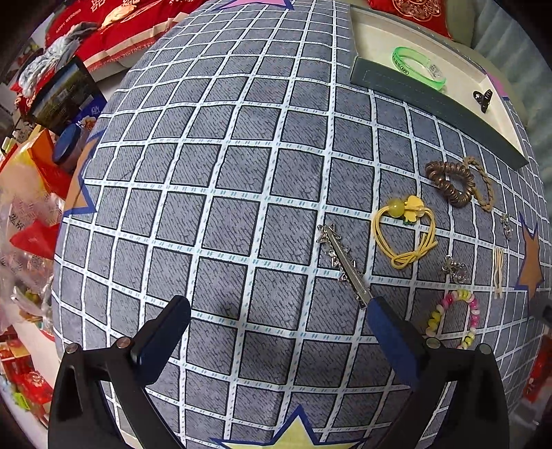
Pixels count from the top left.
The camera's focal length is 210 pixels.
Is it the spot at (157, 330) or the spot at (255, 274) that's farther from the camera? Tell me briefly. Answer: The farther one is the spot at (255, 274).
What's the distance from my viewpoint to the spot at (190, 164)? Tell me briefly. Answer: 5.7 inches.
Depth check: which is nearer the camera, the spot at (373, 117) or the spot at (224, 351)? Tell me briefly. Answer: Closer: the spot at (224, 351)
please estimate depth for the spot at (127, 333)
Tell me briefly. Answer: 4.9 inches from the camera.
Give the depth of the spot at (99, 223) relative to the camera. Tell me briefly. Answer: Somewhere near 5.5 inches.
